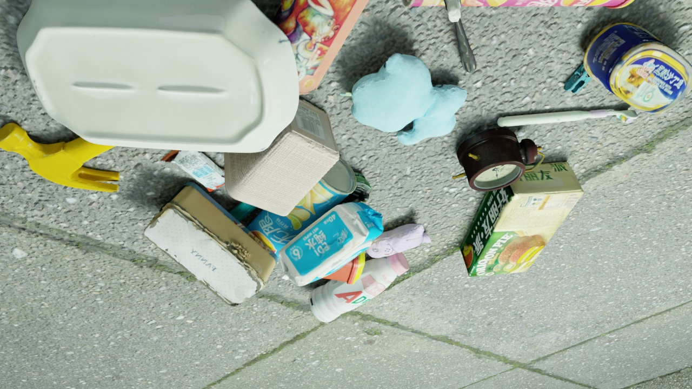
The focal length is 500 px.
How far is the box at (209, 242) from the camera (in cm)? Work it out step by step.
Opposite edges: (165, 204), (261, 288)
Actual size across the view ≈ 17.3 cm
Size in the image = √((261 − 165)² + (288 − 204)²) = 128 px
Depth = focal length × actual size ÷ size in the image = 500 × 17.3 ÷ 128 = 67.6 cm
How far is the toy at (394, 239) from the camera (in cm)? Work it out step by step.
Opposite edges: (366, 251), (424, 230)
Actual size across the view ≈ 10.3 cm
Size in the image = √((424 − 366)² + (251 − 230)²) = 62 px
Depth = focal length × actual size ÷ size in the image = 500 × 10.3 ÷ 62 = 83.1 cm
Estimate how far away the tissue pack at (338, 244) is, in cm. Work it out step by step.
Opposite edges: (288, 278), (377, 211)
Actual size across the view ≈ 15.0 cm
Size in the image = √((377 − 288)² + (278 − 211)²) = 111 px
Depth = focal length × actual size ÷ size in the image = 500 × 15.0 ÷ 111 = 67.6 cm
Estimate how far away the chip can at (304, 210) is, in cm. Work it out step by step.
Opposite edges: (259, 240), (350, 166)
Actual size across the view ≈ 16.3 cm
Size in the image = √((350 − 259)² + (240 − 166)²) = 117 px
Depth = focal length × actual size ÷ size in the image = 500 × 16.3 ÷ 117 = 69.7 cm
